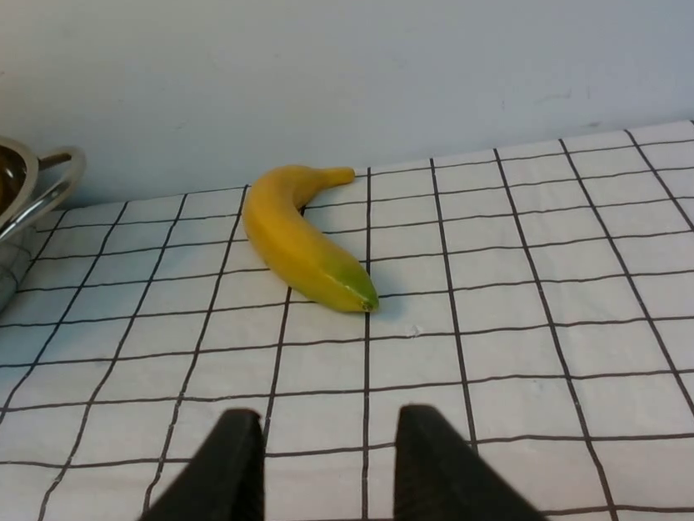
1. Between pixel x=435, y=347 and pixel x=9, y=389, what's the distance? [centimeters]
Around 23.1 centimeters.
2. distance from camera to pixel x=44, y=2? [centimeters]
Roughly 48.8 centimeters.
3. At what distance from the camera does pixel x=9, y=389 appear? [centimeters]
Estimated at 40.3 centimeters.
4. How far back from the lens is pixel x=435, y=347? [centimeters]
Around 38.7 centimeters.
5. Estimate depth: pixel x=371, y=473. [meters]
Looks like 0.323 meters.
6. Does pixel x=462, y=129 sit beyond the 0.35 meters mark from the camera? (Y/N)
Y.
